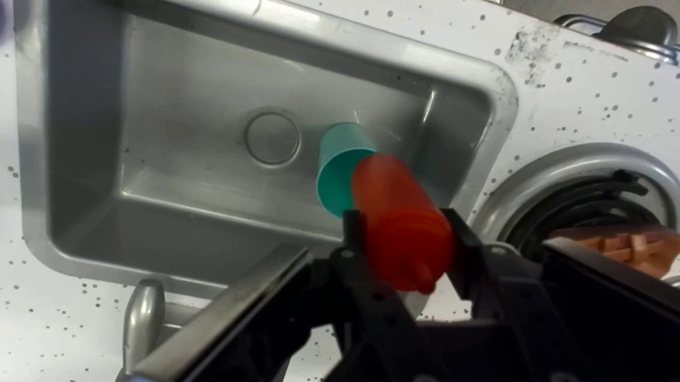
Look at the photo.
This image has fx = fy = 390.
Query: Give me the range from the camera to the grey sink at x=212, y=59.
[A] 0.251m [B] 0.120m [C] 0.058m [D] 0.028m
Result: A
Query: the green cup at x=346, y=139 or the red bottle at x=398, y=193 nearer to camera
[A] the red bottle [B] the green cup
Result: A
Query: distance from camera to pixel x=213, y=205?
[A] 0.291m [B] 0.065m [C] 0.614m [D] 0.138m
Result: A
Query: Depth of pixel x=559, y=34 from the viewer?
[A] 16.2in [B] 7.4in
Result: B
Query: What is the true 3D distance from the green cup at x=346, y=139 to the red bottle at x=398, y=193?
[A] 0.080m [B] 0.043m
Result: A
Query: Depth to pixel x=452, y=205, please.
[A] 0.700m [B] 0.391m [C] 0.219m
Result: C
